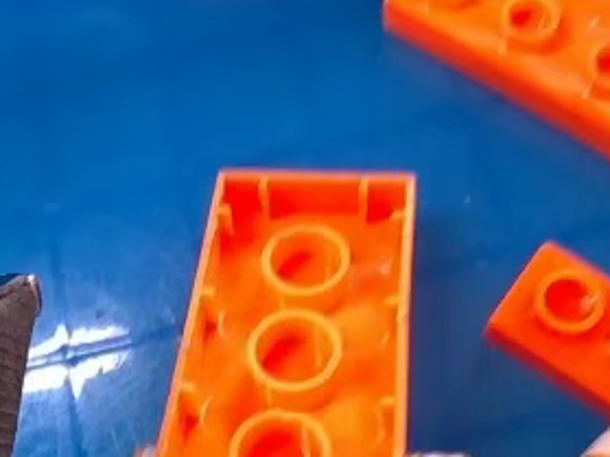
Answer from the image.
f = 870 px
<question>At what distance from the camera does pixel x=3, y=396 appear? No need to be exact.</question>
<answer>I'd estimate 9 centimeters.</answer>
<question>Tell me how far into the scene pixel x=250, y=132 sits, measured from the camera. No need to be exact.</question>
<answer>17 centimeters or so.</answer>
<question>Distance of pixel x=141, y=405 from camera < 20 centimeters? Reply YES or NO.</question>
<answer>YES</answer>
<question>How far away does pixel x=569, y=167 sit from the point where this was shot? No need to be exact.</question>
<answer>About 16 centimeters from the camera.</answer>
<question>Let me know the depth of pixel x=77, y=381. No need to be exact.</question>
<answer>Approximately 15 centimeters.</answer>
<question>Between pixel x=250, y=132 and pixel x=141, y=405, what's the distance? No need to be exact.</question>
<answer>Best guess: 6 centimeters.</answer>
